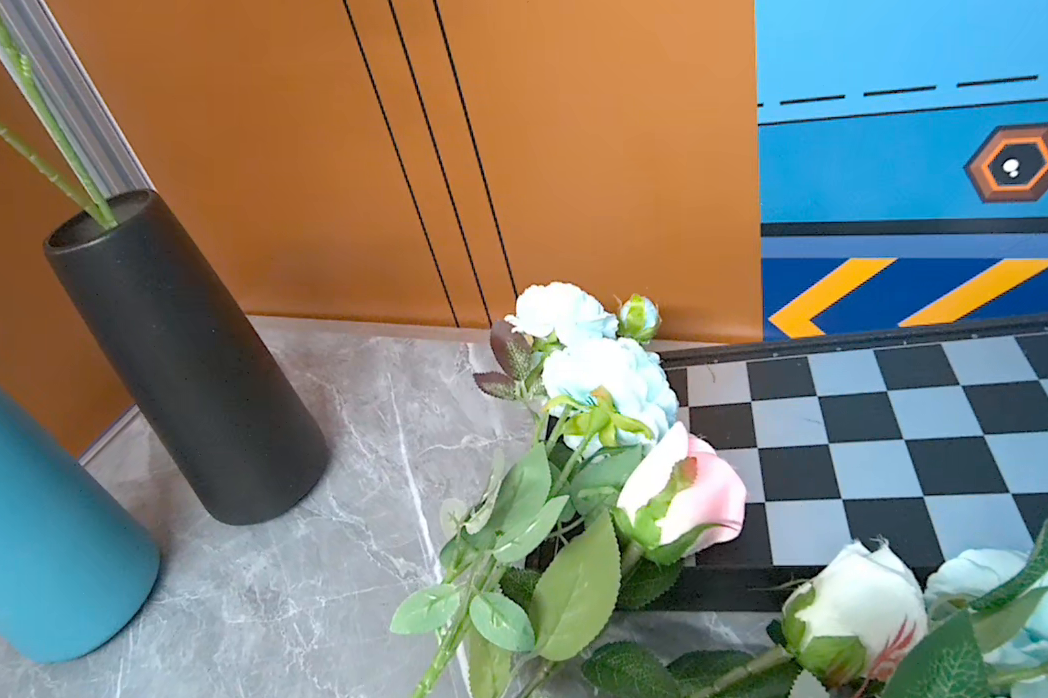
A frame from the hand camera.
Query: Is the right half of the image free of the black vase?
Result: yes
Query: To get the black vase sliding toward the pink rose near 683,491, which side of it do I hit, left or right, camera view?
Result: left
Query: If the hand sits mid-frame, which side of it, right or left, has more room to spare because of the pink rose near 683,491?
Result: left
